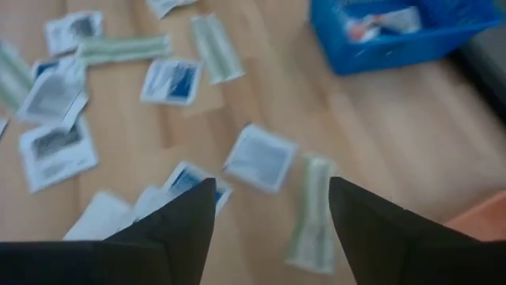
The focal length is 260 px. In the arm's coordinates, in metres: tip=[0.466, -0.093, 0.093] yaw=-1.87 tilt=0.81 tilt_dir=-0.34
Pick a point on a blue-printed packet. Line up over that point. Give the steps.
Blue-printed packet: at (172, 75)
Spot straight below the gripper: (258, 223)
Error right in the picture ~ -0.084 m
Error up in the picture ~ 0.137 m
Picture right, in the arm's axes = (cos(yaw), sin(yaw)) = (cos(-1.87), sin(-1.87)) = (-0.295, -0.956)
Picture up, in the arm's axes = (-sin(yaw), cos(yaw)) = (0.956, -0.295)
Move = error right * picture right + error up * picture up = -0.084 * (-0.295, -0.956) + 0.137 * (0.956, -0.295) = (0.156, 0.040) m
Target = tip + move = (0.466, -0.093) + (0.156, 0.040) = (0.622, -0.053) m
Length of the move = sqrt(0.156**2 + 0.040**2) = 0.161 m
Lined up already (within 0.02 m)? 0.161 >= 0.02, so no
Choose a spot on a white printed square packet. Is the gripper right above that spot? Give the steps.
White printed square packet: at (73, 28)
Spot straight below the gripper: (258, 223)
Error right in the picture ~ -0.194 m
Error up in the picture ~ 0.192 m
Picture right, in the arm's axes = (cos(yaw), sin(yaw)) = (cos(-1.87), sin(-1.87)) = (-0.295, -0.956)
Picture up, in the arm's axes = (-sin(yaw), cos(yaw)) = (0.956, -0.295)
Move = error right * picture right + error up * picture up = -0.194 * (-0.295, -0.956) + 0.192 * (0.956, -0.295) = (0.241, 0.129) m
Target = tip + move = (0.466, -0.093) + (0.241, 0.129) = (0.707, 0.036) m
Length of the move = sqrt(0.241**2 + 0.129**2) = 0.273 m
Lined up (within 0.02 m)? 0.273 >= 0.02, so no
